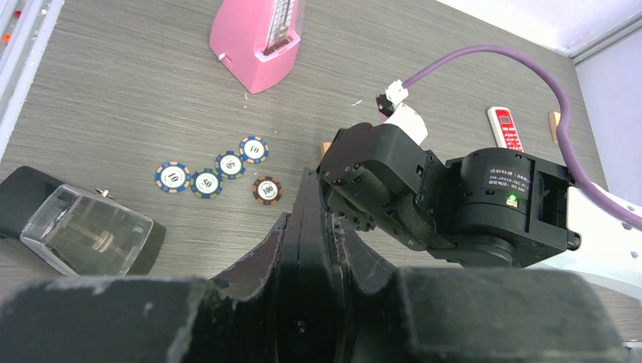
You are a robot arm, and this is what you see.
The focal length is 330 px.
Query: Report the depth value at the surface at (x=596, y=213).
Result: Roughly 8.3 in.
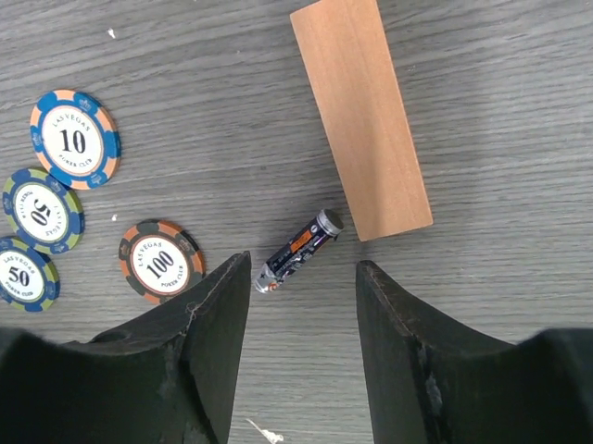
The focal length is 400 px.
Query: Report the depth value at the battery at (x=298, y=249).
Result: Roughly 5.8 in.
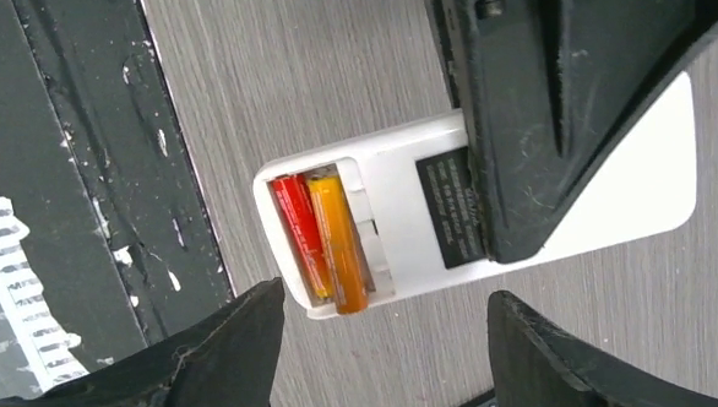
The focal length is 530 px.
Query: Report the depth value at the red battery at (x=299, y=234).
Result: Roughly 6.4 in.
